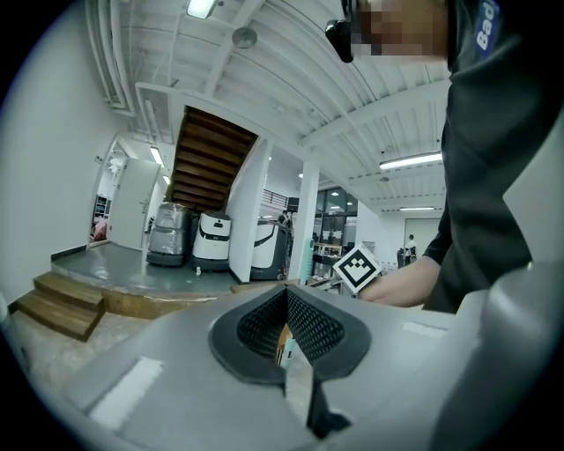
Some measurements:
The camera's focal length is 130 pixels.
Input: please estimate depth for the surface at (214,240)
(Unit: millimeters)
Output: Around 2086 millimeters
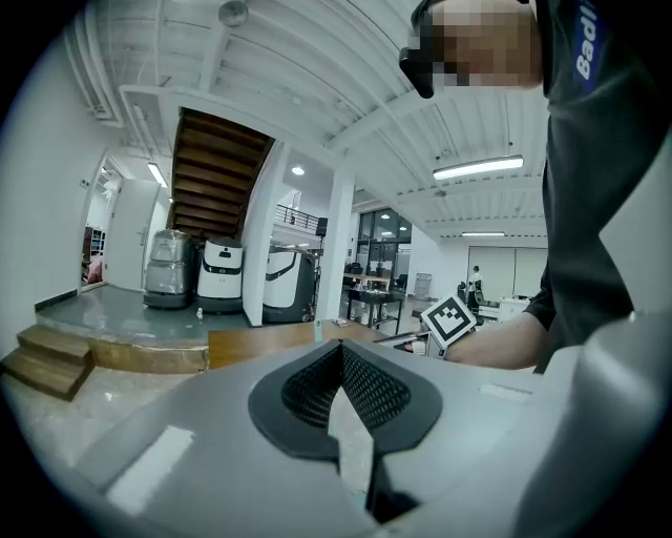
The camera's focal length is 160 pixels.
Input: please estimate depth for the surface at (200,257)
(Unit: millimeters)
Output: Around 2269 millimeters
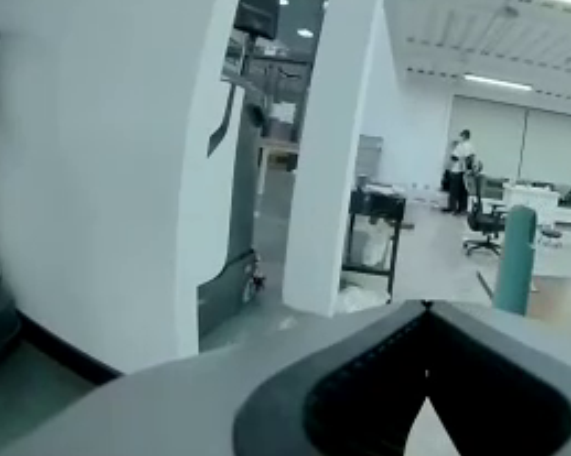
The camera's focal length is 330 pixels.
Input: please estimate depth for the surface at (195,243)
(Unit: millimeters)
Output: Around 914 millimeters
